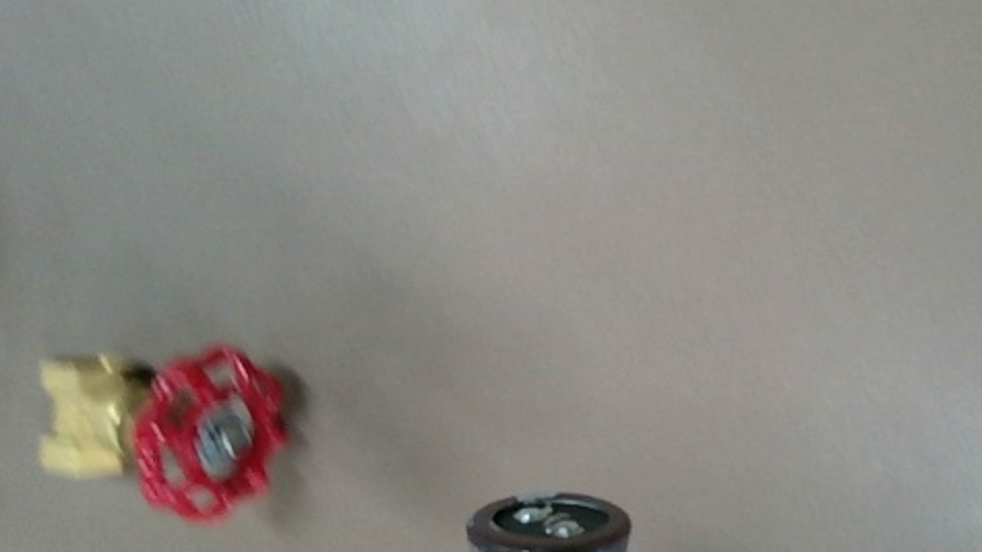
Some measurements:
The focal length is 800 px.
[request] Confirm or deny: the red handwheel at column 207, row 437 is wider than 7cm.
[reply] No
